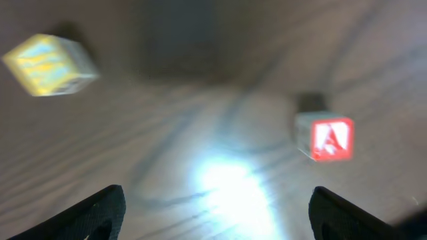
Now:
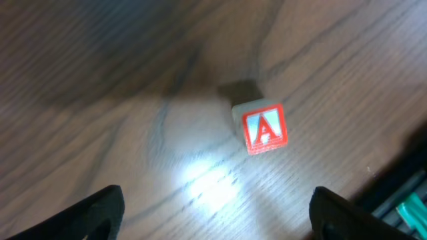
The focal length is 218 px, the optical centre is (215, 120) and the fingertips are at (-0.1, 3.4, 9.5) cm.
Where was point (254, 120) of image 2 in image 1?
[323, 129]
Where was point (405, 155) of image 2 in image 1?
out of view
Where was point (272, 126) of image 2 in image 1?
[339, 138]
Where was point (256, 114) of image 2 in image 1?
[326, 124]
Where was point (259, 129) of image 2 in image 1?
[326, 138]
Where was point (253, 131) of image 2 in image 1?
[320, 139]
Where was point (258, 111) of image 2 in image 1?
[329, 122]
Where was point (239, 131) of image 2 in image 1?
[301, 137]
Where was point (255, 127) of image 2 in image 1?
[323, 136]
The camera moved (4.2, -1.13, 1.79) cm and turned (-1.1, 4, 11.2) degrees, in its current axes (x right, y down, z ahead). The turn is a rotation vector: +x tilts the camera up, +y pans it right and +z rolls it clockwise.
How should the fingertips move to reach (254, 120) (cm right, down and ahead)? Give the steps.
In image 1: (323, 129)
Lens distortion: small
With the camera's turn undone = (323, 129) rotated by (1.1, -4, -11.2) degrees = (304, 106)
Shift in x = 304 − 254 = 50 px
Pixels from centre = 304 − 215 = 89 px
Depth = (focal length × move right − pixels from centre × move ahead) ÷ shift = (218 × 4.2 − 89 × 1.79) ÷ 50 = (915.6 − 159.31) ÷ 50 = 756.29 ÷ 50 = 15.1 cm
Right of the camera = (x − centre x) × depth ÷ focal length = (254 − 215) × 15.1 ÷ 218 = 2.7 cm
Down from the camera = (y − centre y) × depth ÷ focal length = (120 − 120) × 15.1 ÷ 218 = 0.0 cm
Offset = (right, down, depth) − fingertips = (2.7, 0.0, 15.1) − (-0.1, 3.4, 9.5) = (2.8, -3.4, 5.6) cm
Would closing now pinch that exact spot? no
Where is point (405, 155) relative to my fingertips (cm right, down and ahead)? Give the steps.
In image 1: out of view, so can't triangulate
Depth ≈ 20.8 cm
Right of the camera ≈ 18.5 cm
Down from the camera ≈ 3.4 cm
Offset = (right, down, depth) − fingertips = (18.5, 3.4, 20.8) − (-0.1, 3.4, 9.5) = (18.6, 0.0, 11.3) cm
Would closing now pinch that exact spot? no
